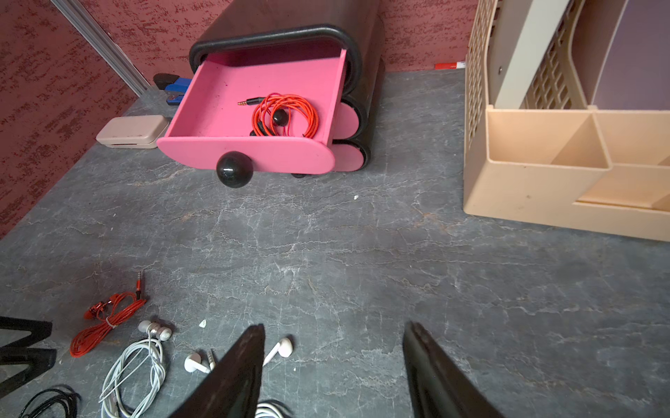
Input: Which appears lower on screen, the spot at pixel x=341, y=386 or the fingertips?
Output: In the picture, the spot at pixel x=341, y=386 appears lower than the fingertips.
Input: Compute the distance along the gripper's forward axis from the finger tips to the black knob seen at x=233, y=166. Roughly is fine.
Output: Approx. 5 inches.
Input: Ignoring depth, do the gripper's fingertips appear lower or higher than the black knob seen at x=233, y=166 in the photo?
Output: In the photo, the gripper's fingertips appear lower than the black knob seen at x=233, y=166.
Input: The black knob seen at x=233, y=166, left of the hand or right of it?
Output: The black knob seen at x=233, y=166? left.
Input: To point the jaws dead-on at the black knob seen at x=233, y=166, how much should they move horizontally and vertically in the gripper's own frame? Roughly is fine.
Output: Move the gripper 3 inches left and 1 inch up.
